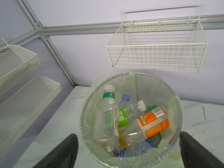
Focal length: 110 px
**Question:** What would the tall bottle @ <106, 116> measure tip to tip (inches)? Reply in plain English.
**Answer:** Measured end to end, the tall bottle @ <106, 116> is approximately 6.3 in.

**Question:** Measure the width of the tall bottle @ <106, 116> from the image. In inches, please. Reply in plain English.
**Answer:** Width-wise, the tall bottle @ <106, 116> comes in at 2.5 in.

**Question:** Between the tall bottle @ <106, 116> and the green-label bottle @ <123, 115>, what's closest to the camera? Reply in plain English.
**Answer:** Of the tall bottle @ <106, 116> and the green-label bottle @ <123, 115>, the one in front from the camera's view is the tall bottle.

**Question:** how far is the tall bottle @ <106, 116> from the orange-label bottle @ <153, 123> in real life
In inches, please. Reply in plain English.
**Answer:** Measured in 3D, the distance from the orange-label bottle @ <153, 123> to the tall bottle @ <106, 116> is 5.1 in.

